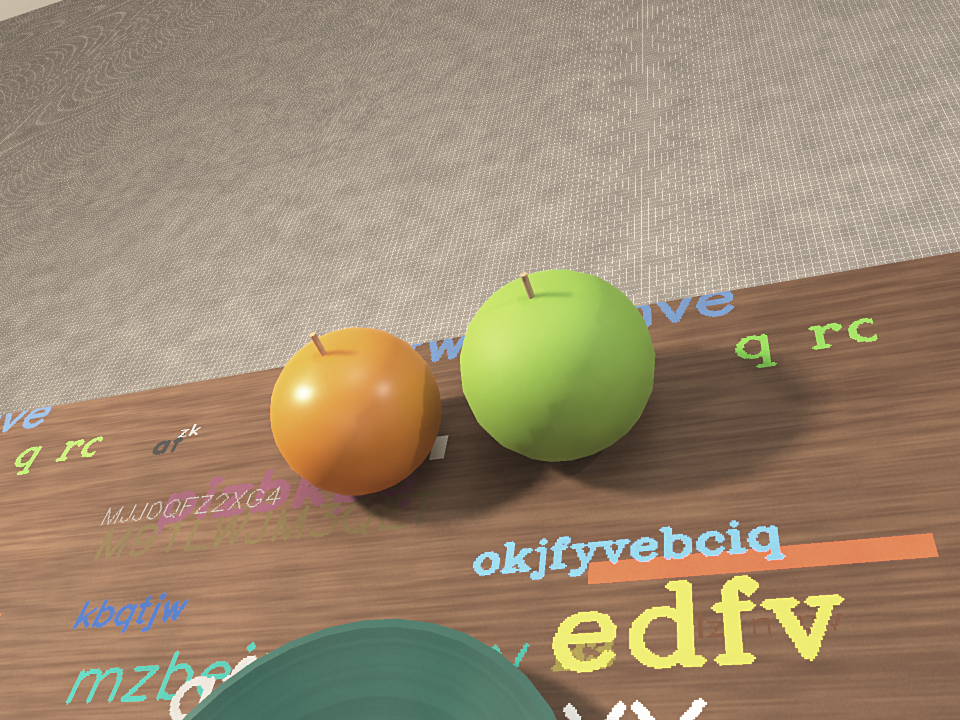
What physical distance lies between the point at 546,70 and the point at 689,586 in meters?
2.12

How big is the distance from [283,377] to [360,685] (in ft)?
0.39

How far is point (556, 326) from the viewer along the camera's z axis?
0.31 meters

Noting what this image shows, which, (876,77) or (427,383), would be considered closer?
(427,383)

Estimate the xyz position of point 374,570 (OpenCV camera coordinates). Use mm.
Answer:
(-39, 79, 346)

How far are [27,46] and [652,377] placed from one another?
480.6cm

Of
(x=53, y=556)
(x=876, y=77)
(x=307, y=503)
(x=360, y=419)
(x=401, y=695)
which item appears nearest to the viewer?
(x=401, y=695)

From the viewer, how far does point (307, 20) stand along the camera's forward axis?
3212mm

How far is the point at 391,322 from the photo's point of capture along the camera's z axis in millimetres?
1676

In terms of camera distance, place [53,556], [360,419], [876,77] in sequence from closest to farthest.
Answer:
[360,419]
[53,556]
[876,77]

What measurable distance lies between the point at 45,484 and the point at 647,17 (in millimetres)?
2155

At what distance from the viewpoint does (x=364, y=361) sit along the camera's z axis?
34.4 cm

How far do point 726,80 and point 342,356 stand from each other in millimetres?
1787

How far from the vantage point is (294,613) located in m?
0.34

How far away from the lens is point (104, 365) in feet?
6.22

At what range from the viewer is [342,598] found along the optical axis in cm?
34.1

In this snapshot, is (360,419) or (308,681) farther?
(360,419)

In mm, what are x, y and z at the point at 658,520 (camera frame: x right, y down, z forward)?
(62, 56, 321)

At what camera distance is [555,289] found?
0.33 meters

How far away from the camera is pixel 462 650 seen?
0.28m

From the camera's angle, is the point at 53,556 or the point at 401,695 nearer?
the point at 401,695

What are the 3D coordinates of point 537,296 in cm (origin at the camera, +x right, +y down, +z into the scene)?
(2.0, -2.2, 32.5)

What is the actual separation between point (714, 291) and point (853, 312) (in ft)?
3.65
